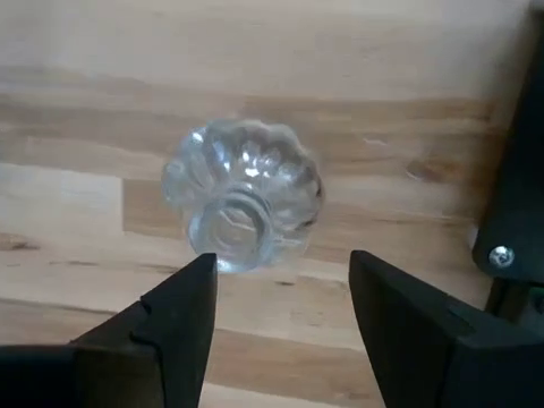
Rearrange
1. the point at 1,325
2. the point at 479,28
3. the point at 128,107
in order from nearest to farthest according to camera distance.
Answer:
the point at 479,28 < the point at 128,107 < the point at 1,325

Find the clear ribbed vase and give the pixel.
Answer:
(243,196)

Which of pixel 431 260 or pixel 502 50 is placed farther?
pixel 431 260

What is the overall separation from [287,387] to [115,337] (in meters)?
0.20

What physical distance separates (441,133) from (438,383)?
0.454 ft

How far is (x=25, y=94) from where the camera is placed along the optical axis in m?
0.19

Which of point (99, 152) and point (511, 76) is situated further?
point (99, 152)

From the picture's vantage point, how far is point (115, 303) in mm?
224

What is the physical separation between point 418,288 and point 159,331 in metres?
0.06

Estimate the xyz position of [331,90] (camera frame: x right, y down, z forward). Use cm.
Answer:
(2.8, -5.4, 17.5)

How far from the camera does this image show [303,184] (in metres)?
0.19

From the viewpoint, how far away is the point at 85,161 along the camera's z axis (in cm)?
19.6

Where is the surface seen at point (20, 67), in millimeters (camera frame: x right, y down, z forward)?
(-131, -71, 183)

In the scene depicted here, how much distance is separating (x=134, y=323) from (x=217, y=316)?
0.17 m

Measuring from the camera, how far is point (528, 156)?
0.15 m

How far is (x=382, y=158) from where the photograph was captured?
0.602 feet

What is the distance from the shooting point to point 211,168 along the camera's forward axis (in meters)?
0.19

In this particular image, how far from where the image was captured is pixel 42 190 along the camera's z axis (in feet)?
0.67
